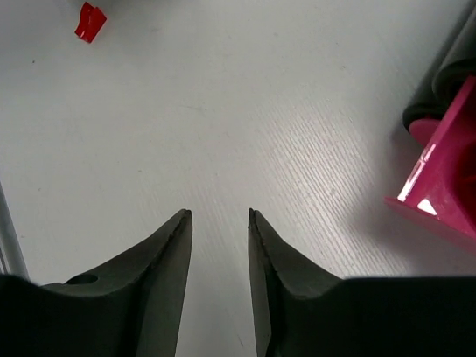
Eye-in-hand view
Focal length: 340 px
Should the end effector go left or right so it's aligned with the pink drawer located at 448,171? right
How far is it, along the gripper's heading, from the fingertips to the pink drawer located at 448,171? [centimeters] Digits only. 5.0
